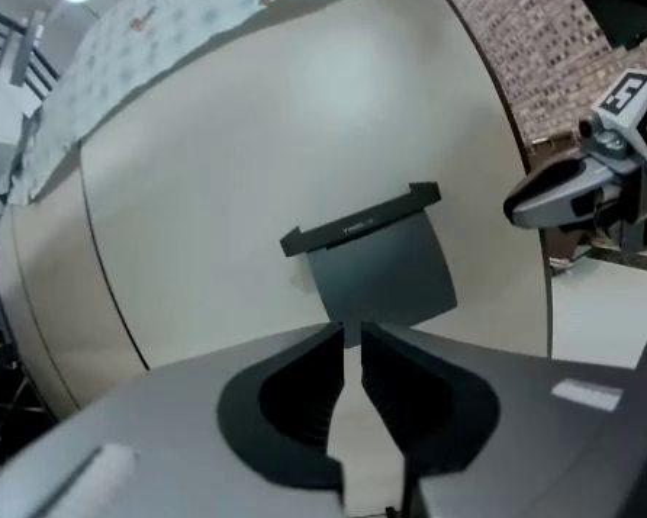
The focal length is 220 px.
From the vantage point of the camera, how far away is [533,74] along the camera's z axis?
0.181 m

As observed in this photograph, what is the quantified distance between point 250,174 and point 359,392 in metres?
0.419

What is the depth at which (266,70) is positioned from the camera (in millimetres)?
266

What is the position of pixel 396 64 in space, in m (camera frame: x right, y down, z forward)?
(0.109, -0.297, 0.240)

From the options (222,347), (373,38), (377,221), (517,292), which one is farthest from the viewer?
(222,347)

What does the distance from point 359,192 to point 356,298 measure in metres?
0.157

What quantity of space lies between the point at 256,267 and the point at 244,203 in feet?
0.333

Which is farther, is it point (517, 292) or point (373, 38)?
point (517, 292)

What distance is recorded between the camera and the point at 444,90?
0.241 meters

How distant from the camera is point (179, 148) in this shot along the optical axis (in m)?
0.317

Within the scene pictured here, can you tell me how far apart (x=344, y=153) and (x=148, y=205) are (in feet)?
1.225

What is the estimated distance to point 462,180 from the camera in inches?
10.79

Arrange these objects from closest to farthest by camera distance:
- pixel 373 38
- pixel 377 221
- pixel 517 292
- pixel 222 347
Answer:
pixel 377 221 → pixel 373 38 → pixel 517 292 → pixel 222 347

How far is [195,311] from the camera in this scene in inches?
15.25

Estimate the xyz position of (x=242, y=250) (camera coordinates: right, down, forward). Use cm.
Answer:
(-12.8, -1.1, 34.2)

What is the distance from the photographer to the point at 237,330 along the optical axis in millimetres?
382

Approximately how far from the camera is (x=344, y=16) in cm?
22.4

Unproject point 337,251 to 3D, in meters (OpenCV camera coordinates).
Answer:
(0.013, -0.007, 0.214)

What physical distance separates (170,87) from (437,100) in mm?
482

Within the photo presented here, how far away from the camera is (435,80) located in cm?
23.8

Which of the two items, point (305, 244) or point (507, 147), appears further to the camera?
point (507, 147)

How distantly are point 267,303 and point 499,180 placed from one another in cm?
42.7

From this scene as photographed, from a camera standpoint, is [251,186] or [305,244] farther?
[251,186]
